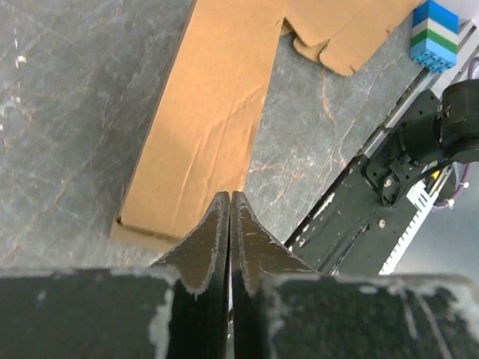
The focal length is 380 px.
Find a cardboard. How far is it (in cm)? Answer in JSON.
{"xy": [197, 149], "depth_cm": 22.7}
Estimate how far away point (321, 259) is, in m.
0.44
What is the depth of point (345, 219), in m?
0.47
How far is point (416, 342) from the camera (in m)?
0.03
